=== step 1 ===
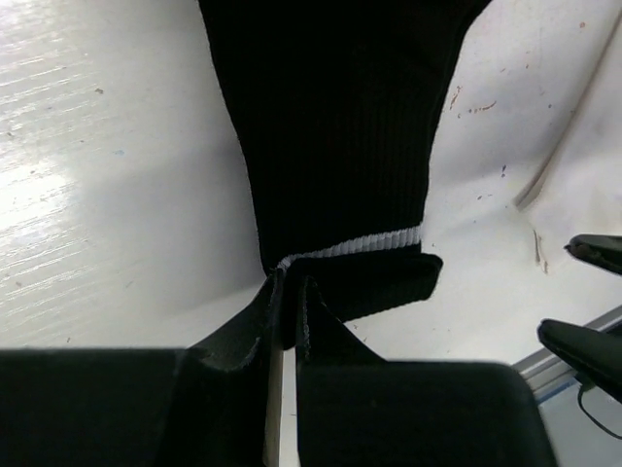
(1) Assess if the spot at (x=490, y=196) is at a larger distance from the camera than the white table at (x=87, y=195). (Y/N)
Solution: Y
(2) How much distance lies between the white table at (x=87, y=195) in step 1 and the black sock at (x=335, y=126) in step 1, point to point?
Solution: 3 in
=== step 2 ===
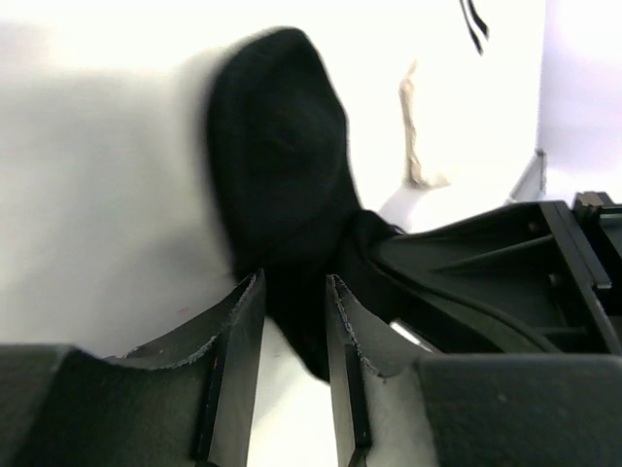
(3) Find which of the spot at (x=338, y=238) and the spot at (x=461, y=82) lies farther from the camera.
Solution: the spot at (x=461, y=82)
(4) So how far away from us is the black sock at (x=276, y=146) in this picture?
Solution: 5 in
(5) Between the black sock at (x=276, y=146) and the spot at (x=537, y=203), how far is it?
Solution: 4 in
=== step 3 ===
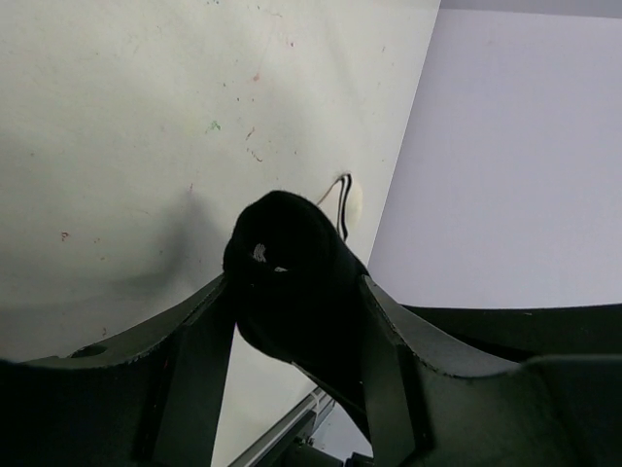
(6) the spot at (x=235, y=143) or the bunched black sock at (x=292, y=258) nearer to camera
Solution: the bunched black sock at (x=292, y=258)
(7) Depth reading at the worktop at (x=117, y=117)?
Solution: 5 in
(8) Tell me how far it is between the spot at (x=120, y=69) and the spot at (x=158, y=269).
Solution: 3 in
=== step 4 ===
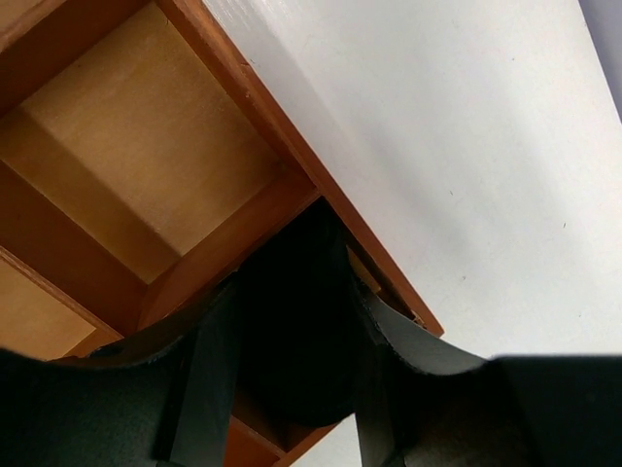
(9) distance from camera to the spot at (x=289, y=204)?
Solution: 5 in
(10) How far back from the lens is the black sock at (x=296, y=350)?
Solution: 6 in
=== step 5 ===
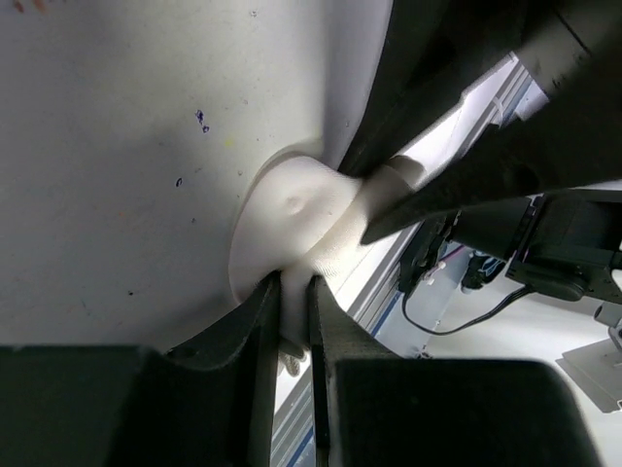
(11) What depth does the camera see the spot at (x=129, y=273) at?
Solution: 4 in
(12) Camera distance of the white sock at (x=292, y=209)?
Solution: 5 in
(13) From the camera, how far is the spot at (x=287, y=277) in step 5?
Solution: 5 in
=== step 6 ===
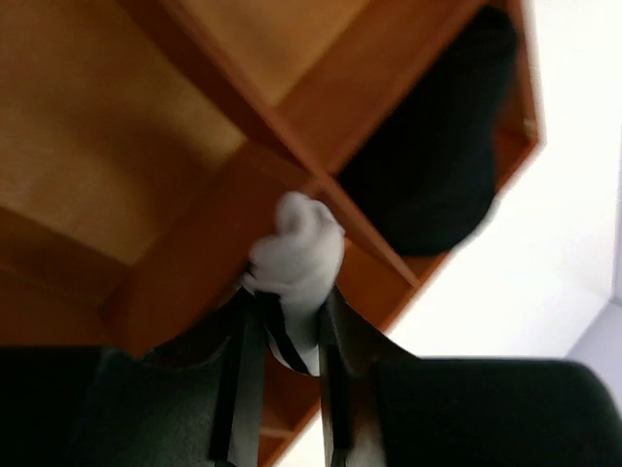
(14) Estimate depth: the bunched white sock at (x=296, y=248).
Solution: 4 in
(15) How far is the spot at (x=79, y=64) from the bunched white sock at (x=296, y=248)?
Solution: 3 in
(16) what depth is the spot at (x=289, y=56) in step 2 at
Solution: 5 in
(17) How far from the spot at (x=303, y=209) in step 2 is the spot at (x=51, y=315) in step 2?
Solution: 4 in
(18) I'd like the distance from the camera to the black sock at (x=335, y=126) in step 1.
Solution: 5 in
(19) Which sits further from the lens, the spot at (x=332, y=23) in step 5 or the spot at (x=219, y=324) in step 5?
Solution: the spot at (x=332, y=23) in step 5
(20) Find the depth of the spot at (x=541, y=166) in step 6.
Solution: 11 in
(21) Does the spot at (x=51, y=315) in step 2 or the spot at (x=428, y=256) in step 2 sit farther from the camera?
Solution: the spot at (x=428, y=256) in step 2
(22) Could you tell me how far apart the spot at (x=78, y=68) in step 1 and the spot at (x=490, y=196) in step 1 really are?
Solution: 7 in
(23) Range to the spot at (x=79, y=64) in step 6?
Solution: 4 in
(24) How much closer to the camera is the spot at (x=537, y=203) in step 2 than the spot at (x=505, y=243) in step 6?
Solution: 6 in
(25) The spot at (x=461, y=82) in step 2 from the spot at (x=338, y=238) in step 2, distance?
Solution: 7 in
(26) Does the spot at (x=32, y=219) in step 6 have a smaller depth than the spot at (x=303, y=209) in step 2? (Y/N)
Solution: Y
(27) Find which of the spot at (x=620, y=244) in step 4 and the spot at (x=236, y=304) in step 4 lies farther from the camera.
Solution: the spot at (x=620, y=244) in step 4
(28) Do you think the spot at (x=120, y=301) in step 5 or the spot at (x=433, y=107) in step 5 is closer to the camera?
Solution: the spot at (x=120, y=301) in step 5
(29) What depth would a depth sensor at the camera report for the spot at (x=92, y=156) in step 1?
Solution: 4 in
